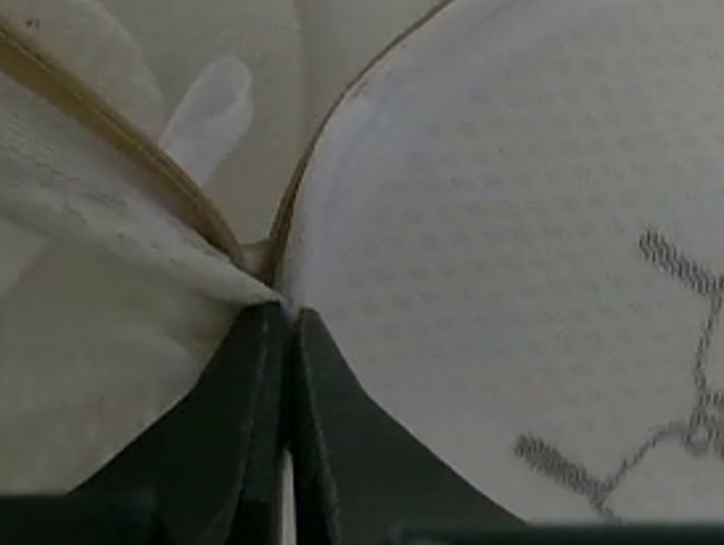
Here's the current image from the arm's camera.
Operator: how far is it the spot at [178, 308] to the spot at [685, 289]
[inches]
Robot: 3.4 in.
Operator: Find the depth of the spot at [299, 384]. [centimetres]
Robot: 11.1 cm.
